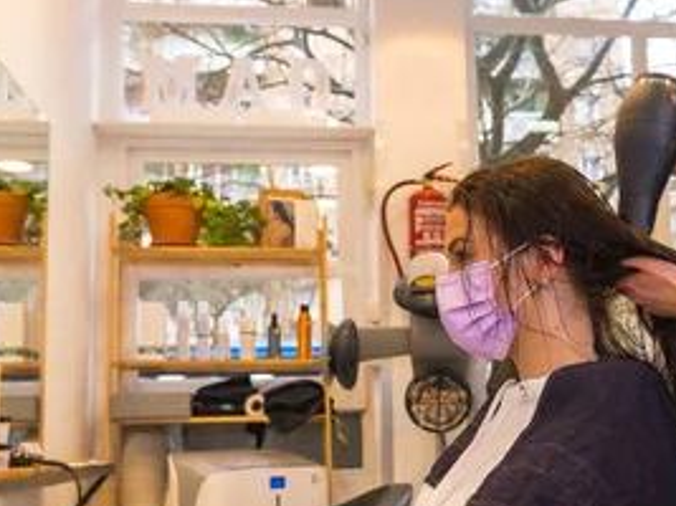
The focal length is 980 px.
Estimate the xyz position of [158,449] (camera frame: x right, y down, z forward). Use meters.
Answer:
(-0.67, 0.74, 3.77)

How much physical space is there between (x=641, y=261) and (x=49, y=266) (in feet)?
7.11

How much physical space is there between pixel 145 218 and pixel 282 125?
0.67 m

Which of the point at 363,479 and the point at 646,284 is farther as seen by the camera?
the point at 363,479

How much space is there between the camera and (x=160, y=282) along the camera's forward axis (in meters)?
4.03

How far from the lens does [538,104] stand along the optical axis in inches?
169

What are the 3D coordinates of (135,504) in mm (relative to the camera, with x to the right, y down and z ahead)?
(-737, 928, 3662)

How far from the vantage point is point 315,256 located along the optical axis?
3867 millimetres

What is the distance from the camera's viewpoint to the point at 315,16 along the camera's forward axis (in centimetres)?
438

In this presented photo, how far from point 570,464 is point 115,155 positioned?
331 cm

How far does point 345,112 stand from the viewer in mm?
4345

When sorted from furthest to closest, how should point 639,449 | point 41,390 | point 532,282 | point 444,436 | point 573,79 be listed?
point 573,79 > point 444,436 > point 41,390 > point 532,282 > point 639,449

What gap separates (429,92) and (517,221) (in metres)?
2.81

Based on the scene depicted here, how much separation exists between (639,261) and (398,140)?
284 centimetres

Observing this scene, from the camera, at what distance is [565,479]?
43.1 inches

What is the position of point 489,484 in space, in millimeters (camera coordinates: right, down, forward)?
(179, 274, 1133)

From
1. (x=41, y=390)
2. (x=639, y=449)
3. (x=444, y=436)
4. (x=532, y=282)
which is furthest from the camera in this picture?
(x=444, y=436)

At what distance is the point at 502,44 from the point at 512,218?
122 inches

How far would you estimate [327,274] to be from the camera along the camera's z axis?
3939 mm

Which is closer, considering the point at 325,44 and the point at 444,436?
the point at 444,436

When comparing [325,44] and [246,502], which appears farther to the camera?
[325,44]

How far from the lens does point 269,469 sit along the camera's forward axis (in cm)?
322

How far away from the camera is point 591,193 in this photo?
1.36m
